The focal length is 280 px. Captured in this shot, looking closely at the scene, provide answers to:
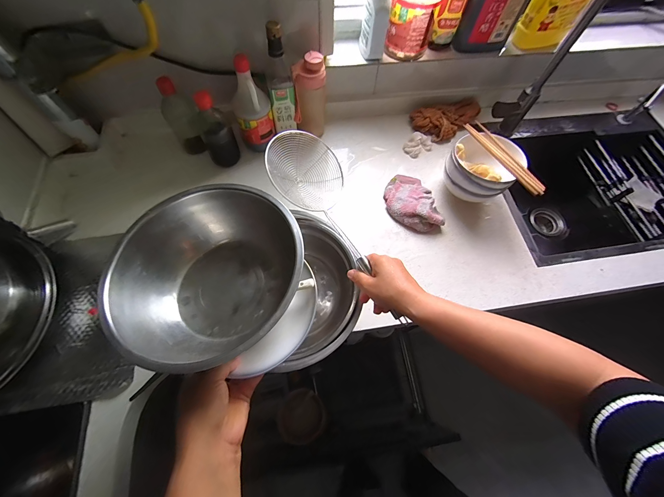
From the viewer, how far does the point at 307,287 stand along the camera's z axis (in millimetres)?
364

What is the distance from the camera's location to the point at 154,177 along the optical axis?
716mm

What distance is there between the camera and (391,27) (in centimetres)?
66.1

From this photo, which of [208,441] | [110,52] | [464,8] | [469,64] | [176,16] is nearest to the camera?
[208,441]

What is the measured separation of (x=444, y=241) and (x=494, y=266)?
123mm

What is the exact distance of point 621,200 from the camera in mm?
796

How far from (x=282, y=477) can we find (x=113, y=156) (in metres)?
1.309

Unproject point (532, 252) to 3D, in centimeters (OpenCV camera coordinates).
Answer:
(47.0, 0.8, 65.7)

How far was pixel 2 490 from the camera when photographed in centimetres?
45.2

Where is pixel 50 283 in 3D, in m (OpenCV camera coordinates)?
(-0.531, 0.065, 0.530)

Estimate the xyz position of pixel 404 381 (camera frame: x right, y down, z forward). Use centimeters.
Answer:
(28.1, 51.2, 108.2)

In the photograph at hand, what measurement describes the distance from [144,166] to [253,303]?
60.2 centimetres

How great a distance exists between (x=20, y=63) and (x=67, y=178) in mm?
241

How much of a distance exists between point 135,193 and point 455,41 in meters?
0.897

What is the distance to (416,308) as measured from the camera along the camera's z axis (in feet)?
1.190

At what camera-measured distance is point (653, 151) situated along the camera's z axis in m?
0.859

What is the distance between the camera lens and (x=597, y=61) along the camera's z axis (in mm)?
918

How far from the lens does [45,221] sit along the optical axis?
59.7cm

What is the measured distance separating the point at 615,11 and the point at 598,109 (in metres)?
0.263

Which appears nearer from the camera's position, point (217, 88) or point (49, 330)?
point (49, 330)

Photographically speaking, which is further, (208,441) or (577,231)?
(577,231)

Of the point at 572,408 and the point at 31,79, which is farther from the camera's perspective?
the point at 31,79

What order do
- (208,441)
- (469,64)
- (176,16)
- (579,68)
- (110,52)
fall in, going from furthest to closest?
(579,68), (176,16), (469,64), (110,52), (208,441)
